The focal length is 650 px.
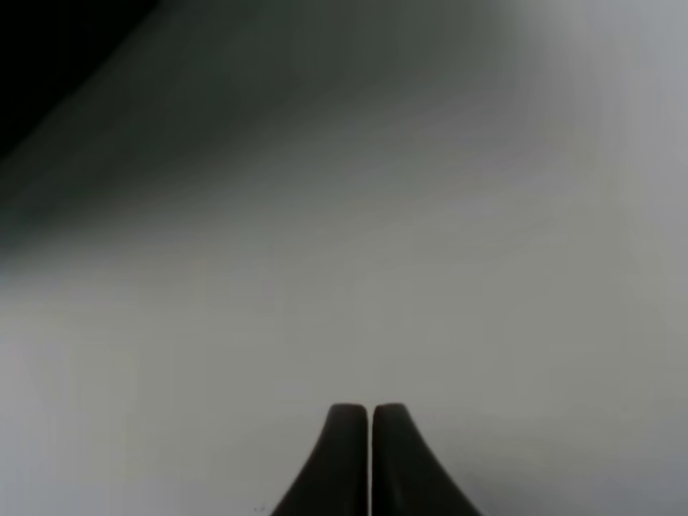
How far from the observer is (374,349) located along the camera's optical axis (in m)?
0.176

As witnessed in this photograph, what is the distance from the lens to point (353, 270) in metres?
0.169

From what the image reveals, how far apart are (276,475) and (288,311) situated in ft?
0.166

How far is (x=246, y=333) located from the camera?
17.4 cm

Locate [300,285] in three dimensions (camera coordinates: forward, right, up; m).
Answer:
(0.170, -0.012, -0.007)

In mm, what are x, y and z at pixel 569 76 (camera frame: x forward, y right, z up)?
(153, 52, 42)

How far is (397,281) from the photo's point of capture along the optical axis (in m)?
0.170

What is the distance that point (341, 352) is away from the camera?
17.6 cm

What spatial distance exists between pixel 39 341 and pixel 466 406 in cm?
11.6

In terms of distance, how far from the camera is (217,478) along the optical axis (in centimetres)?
18.9

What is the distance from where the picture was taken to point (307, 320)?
173 millimetres

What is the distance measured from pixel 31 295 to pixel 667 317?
16.4 cm

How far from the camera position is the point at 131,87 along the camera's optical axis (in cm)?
15.3

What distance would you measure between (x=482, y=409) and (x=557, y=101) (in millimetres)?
83

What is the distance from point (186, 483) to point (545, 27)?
0.153 meters

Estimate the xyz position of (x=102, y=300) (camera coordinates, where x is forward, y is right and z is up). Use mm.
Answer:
(171, -63, -11)

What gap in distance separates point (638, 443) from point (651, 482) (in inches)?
0.56

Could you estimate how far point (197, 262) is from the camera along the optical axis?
0.550ft
